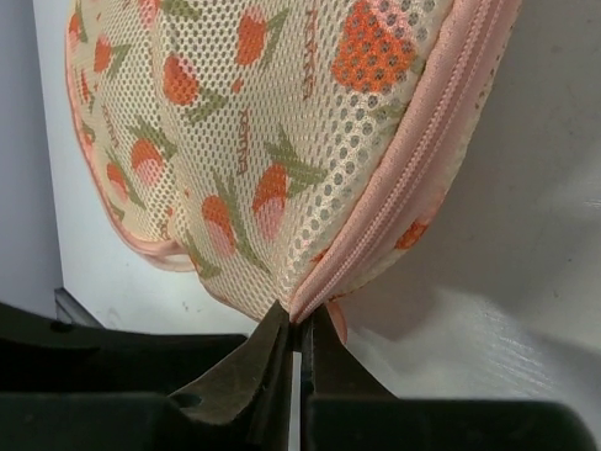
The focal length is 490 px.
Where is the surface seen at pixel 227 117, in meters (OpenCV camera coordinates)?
(-0.025, -0.037, 0.170)

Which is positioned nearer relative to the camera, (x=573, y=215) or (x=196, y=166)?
(x=573, y=215)

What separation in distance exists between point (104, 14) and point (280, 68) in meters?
0.13

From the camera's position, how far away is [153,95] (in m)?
0.20

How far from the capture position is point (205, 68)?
177 millimetres

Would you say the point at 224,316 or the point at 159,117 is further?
the point at 224,316

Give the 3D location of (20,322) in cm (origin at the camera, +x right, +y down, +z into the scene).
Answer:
(-11.4, 3.9, 19.8)

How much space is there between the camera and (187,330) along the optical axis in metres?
0.35

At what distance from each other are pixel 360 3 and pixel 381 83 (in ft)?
0.07

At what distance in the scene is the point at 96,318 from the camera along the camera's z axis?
1.814 ft

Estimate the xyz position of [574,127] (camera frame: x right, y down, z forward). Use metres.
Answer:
(0.073, -0.026, 0.126)

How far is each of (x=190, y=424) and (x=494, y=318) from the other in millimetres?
132

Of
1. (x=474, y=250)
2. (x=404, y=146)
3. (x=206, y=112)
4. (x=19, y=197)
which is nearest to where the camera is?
(x=404, y=146)

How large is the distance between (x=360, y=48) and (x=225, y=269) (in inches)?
3.78

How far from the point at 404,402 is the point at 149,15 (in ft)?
0.67

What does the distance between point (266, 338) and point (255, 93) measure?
0.08m

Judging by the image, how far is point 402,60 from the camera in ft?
0.35

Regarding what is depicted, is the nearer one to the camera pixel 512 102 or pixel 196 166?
pixel 512 102

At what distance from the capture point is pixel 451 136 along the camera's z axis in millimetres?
106

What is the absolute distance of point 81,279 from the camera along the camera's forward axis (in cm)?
57.9

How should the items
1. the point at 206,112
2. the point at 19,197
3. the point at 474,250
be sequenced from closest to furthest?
the point at 474,250
the point at 206,112
the point at 19,197

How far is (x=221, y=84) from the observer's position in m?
0.17

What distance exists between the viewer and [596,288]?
126 millimetres
